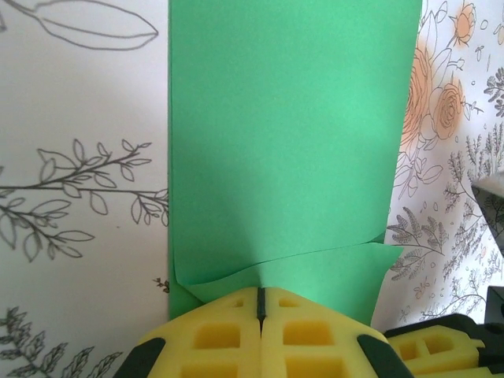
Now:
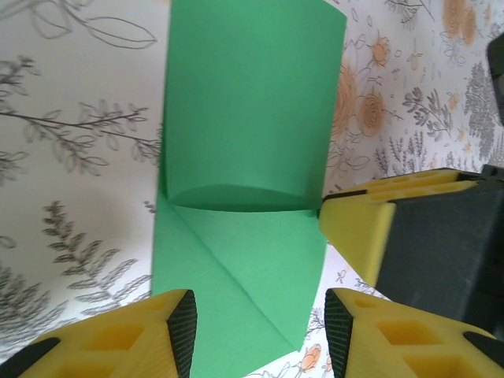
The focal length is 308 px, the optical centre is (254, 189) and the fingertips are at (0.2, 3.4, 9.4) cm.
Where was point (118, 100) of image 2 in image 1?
[103, 137]
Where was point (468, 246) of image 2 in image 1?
out of view
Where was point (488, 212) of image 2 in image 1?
out of view
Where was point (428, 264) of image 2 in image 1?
out of view
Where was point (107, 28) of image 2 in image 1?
[74, 19]
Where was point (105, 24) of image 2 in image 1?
[69, 11]
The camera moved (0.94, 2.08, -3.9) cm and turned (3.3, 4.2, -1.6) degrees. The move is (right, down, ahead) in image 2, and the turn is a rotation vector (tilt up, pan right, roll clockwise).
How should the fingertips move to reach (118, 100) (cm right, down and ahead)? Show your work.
Same point in image 1: (103, 137)
Lens distortion: small
Without the rotation = (103, 137) rotated by (-3.3, -4.2, 1.6) degrees = (77, 149)
Parallax in y = 149 - 100 = 49 px
Pixels from centre = 149 - 189 = -40 px
Depth = (focal length * move down - pixels from centre * move ahead) / parallax = (308 * 2.08 - (-40) * (-3.9)) / 49 = (640.64 - 156) / 49 = 484.64 / 49 = 9.9 cm
Right of the camera = (x - centre x) * depth / focal length = (118 - 254) * 9.9 / 308 = -4.4 cm
Down from the camera = (y - centre y) * depth / focal length = (100 - 189) * 9.9 / 308 = -2.9 cm
Offset = (right, down, depth) - fingertips = (-4.4, -2.9, 9.9) - (0.2, 3.4, 9.4) = (-4.6, -6.3, 0.5) cm
Is that point where the fingertips would close? no
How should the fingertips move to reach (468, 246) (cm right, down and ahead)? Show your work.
Same point in image 1: out of view, so can't triangulate
Depth ~ 10.8 cm
Right of the camera = (x - centre x) * depth / focal length = (468 - 254) * 10.8 / 308 = 7.5 cm
Down from the camera = (y - centre y) * depth / focal length = (246 - 189) * 10.8 / 308 = 2.0 cm
Offset = (right, down, depth) - fingertips = (7.5, 2.0, 10.8) - (0.2, 3.4, 9.4) = (7.3, -1.4, 1.4) cm
Is that point where the fingertips would close? no
